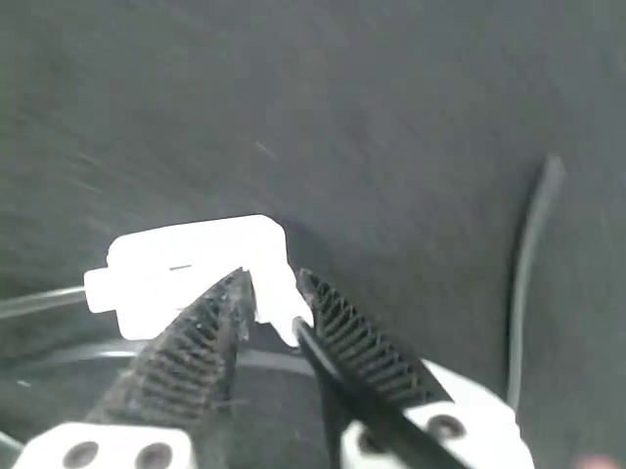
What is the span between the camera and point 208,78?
5.08 inches

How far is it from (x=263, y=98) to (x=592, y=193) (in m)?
0.13

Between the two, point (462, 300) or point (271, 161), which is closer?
point (271, 161)

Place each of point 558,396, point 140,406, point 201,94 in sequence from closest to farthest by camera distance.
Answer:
point 140,406 < point 201,94 < point 558,396

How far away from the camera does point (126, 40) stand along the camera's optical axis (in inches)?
4.80

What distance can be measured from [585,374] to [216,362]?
0.17 metres

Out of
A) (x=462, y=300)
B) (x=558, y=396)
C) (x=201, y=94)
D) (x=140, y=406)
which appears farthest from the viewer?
(x=558, y=396)

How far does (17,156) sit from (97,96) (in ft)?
0.09

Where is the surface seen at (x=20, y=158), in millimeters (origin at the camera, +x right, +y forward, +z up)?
(-79, 122, 19)

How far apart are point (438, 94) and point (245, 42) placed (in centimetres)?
6.4

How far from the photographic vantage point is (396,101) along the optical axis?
0.14 m

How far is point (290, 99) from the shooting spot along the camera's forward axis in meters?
0.14

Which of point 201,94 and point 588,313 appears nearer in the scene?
point 201,94

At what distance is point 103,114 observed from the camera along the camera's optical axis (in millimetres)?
125

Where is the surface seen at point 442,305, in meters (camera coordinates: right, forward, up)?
(0.050, 0.166, -0.029)

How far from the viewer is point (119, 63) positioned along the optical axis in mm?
123

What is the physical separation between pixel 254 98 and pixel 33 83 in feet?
0.19

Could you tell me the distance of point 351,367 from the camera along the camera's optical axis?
0.307 feet

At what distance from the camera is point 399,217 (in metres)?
0.15

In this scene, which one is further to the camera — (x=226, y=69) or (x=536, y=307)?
(x=536, y=307)

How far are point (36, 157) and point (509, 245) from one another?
0.521 feet

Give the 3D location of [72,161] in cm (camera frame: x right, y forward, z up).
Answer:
(-6.6, 12.5, 1.9)

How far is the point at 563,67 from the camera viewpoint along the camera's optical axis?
155 mm
